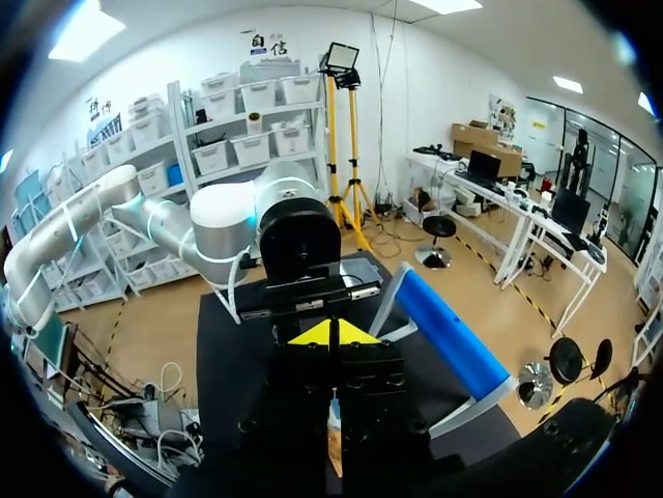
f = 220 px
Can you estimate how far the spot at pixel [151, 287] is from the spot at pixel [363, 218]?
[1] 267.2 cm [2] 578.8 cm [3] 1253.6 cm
[1] 267.2 cm

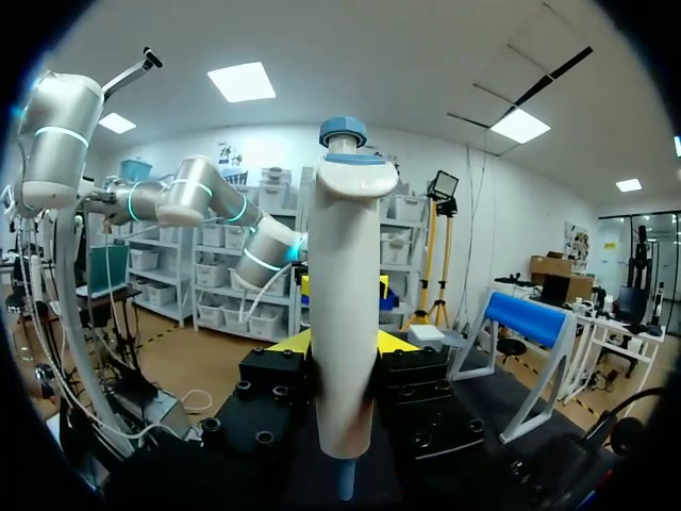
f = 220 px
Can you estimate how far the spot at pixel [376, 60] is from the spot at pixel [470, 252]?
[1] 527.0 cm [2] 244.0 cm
[2] 244.0 cm

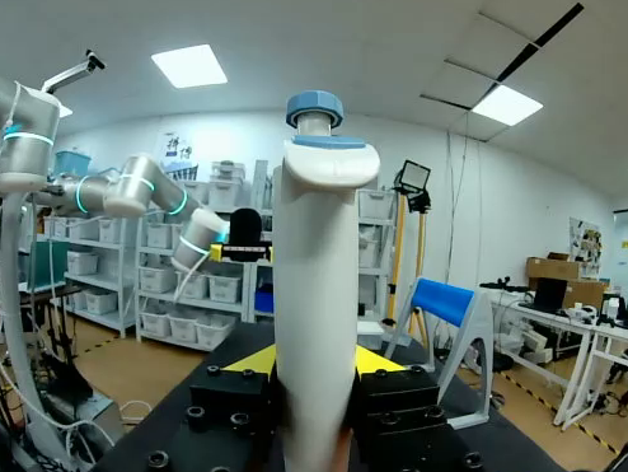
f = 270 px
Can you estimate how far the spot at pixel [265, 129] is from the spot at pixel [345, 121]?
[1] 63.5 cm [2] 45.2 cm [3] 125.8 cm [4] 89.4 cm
[4] 89.4 cm

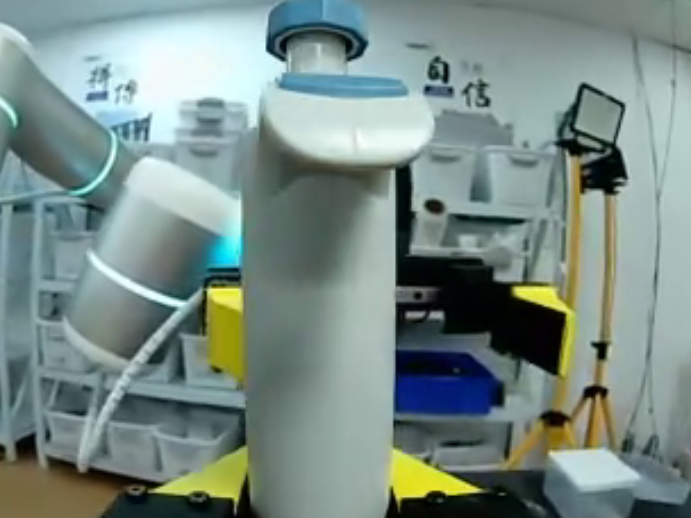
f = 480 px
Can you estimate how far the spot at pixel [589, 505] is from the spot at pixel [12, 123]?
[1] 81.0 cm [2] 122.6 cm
[1] 81.0 cm

